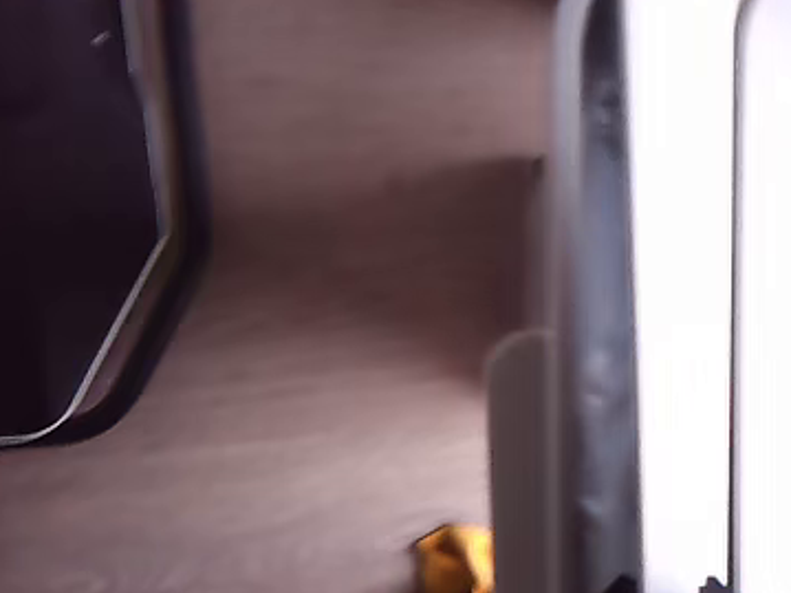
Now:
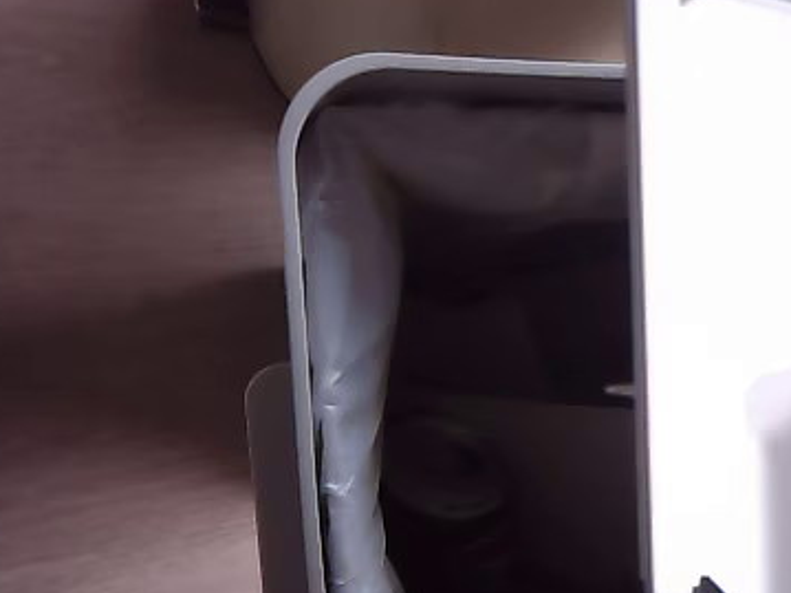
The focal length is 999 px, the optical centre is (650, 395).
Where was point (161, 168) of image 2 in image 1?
[413, 40]
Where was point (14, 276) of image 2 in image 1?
[262, 145]
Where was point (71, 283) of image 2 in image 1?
[316, 157]
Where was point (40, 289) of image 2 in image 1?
[287, 161]
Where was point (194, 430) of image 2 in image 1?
[423, 323]
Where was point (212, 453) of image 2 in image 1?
[439, 347]
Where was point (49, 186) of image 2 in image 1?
[302, 51]
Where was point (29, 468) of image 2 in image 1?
[265, 344]
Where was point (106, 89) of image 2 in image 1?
out of view
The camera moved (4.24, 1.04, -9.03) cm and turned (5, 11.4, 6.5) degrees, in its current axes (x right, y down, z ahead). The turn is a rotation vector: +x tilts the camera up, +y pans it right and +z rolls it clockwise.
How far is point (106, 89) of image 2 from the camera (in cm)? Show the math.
Same point in image 1: out of view, so can't triangulate
Depth ≈ 81.1 cm
